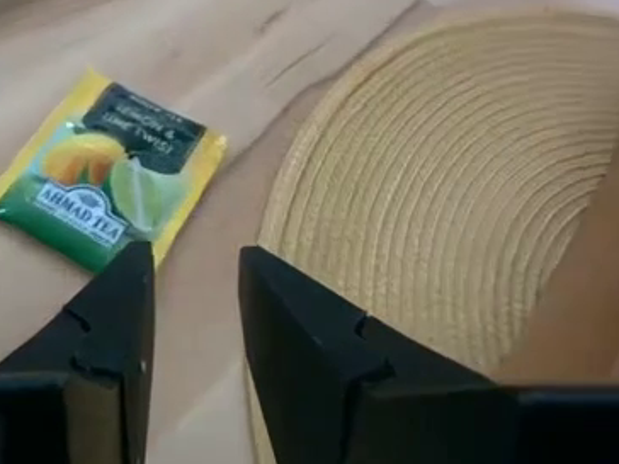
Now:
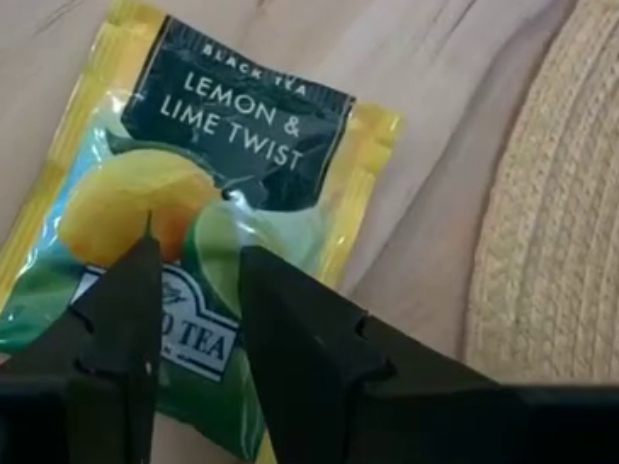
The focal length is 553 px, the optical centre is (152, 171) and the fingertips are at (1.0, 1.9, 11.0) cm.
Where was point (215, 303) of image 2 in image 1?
[117, 211]
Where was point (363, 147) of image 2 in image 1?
[208, 149]
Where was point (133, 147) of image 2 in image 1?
[85, 131]
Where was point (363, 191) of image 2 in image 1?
[207, 170]
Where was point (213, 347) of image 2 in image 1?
[111, 232]
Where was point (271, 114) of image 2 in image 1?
[160, 127]
